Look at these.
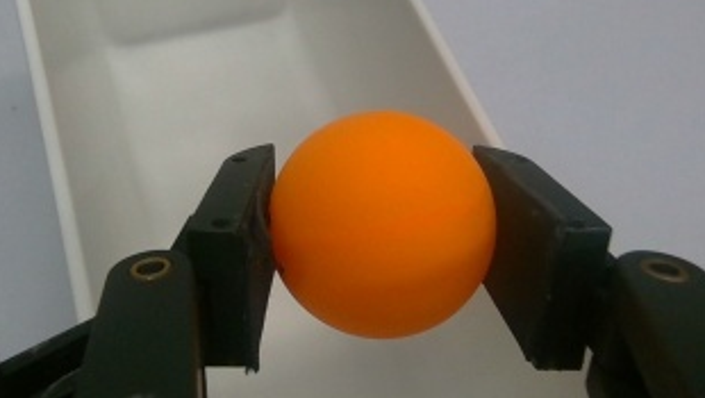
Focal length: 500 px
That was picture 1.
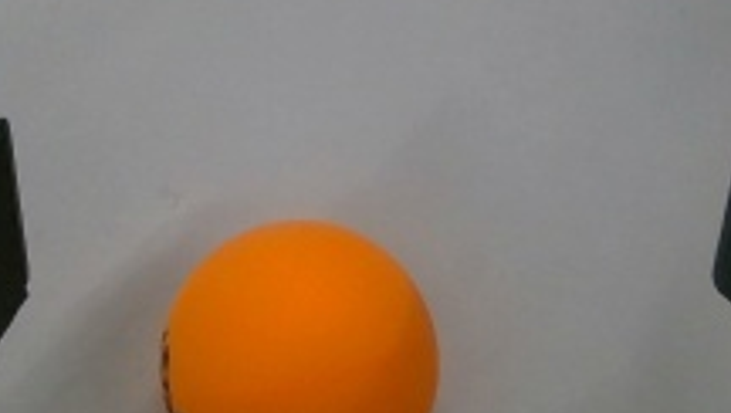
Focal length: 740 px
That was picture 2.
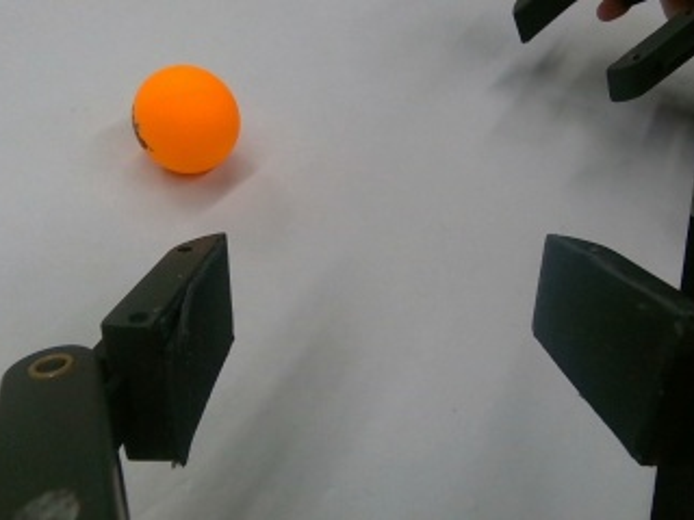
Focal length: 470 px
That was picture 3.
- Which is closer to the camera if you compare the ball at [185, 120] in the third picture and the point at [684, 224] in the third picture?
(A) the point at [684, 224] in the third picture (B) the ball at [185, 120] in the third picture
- B
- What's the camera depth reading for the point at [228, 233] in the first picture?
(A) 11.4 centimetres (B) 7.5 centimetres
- B
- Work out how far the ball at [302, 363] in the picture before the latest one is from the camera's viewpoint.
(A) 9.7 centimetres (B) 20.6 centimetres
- A
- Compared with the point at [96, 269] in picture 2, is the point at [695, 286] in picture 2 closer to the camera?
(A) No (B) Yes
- A
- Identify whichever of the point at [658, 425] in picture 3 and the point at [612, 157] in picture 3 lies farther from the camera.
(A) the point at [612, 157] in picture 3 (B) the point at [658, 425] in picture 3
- A
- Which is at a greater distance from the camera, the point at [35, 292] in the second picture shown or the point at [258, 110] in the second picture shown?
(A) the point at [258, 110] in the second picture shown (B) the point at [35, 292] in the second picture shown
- A
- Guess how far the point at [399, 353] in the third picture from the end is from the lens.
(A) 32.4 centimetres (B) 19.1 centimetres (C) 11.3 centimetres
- B
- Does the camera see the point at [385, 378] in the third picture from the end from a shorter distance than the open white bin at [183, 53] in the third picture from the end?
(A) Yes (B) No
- A
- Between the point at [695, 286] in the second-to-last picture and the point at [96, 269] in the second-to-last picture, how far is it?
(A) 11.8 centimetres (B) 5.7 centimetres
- A
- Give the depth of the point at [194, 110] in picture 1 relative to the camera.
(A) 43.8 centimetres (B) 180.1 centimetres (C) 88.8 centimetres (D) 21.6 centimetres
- D
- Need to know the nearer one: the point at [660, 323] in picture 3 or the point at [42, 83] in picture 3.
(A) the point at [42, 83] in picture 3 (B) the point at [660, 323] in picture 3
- B
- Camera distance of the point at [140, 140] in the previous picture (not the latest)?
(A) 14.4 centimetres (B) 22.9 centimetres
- A
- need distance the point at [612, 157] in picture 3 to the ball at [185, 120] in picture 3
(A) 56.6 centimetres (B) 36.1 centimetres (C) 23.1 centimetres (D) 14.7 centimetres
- C
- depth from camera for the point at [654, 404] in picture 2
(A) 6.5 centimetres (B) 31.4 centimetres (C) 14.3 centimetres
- C
